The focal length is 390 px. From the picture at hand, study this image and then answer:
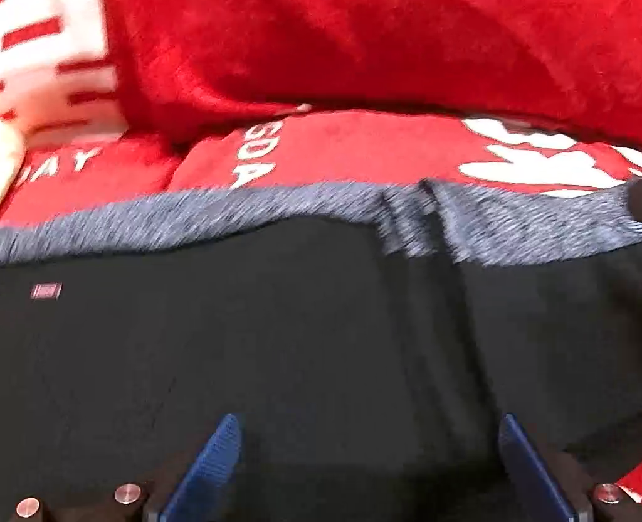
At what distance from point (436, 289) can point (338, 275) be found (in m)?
0.046

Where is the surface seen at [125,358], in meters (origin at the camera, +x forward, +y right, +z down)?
(0.158, -0.091, 0.041)

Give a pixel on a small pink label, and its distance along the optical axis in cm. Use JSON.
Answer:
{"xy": [45, 290], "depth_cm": 17.7}

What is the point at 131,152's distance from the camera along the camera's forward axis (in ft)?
1.082

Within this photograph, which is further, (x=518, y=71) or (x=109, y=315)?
(x=518, y=71)

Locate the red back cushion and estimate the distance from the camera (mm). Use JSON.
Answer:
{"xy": [398, 7], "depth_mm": 260}

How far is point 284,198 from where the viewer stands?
0.201 m

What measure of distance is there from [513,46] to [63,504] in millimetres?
434

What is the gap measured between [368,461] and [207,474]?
0.223ft

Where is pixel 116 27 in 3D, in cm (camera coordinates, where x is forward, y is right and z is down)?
(25.7, -18.0, -20.5)

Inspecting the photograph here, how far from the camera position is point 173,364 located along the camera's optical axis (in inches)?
6.21

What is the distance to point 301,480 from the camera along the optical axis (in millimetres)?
127

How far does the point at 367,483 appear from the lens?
12.5cm

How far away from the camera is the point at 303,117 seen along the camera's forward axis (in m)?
0.335

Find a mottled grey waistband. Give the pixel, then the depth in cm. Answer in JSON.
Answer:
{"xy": [293, 204], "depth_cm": 20.0}

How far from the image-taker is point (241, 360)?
158mm

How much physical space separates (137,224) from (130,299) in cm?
4.3

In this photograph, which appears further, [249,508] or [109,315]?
[109,315]

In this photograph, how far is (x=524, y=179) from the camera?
0.281m

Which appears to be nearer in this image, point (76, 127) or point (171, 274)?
point (171, 274)
